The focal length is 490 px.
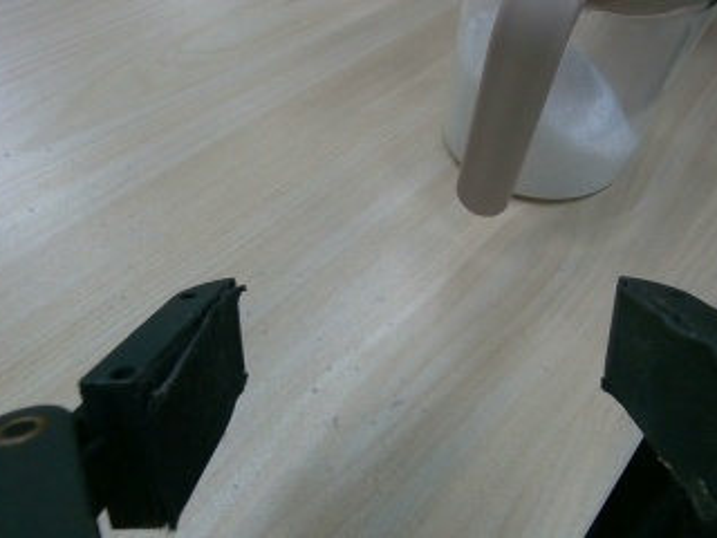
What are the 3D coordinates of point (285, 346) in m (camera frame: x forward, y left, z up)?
(0.153, 0.022, -0.024)

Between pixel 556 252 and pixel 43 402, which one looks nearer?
pixel 43 402

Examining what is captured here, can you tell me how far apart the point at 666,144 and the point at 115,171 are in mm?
236

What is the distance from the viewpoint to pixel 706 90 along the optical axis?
0.766ft

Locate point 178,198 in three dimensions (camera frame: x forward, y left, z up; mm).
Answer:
(189, 69, 27)

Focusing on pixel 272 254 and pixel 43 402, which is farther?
pixel 272 254

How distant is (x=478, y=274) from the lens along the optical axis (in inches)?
6.65

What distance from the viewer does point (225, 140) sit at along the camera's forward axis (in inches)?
8.23

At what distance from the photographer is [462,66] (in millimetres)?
178

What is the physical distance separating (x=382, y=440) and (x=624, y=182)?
146mm

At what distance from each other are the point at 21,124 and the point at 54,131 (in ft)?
0.05

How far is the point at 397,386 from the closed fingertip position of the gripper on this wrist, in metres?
0.04

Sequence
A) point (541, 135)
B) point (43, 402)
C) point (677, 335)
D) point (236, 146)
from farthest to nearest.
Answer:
point (236, 146)
point (541, 135)
point (43, 402)
point (677, 335)

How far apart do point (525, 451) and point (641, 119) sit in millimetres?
125

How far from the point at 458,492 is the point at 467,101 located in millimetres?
136

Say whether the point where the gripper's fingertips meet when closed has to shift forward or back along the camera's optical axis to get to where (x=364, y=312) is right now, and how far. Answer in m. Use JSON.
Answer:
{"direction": "forward", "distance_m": 0.048}

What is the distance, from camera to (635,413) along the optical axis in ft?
0.28

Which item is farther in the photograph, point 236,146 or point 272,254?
point 236,146

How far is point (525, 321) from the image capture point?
0.16m

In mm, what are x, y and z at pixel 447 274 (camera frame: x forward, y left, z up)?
(169, -31, -2)

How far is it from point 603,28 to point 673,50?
0.102 ft

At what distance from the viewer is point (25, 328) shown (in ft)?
0.51

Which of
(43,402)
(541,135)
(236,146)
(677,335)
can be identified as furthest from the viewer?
(236,146)

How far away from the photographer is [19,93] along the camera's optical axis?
227 mm

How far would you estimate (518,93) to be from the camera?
0.398 feet

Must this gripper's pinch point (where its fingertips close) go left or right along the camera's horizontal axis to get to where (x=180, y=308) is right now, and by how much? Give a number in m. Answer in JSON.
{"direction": "left", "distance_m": 0.047}

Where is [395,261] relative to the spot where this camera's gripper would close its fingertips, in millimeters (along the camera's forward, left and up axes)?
(61, 4, 9)
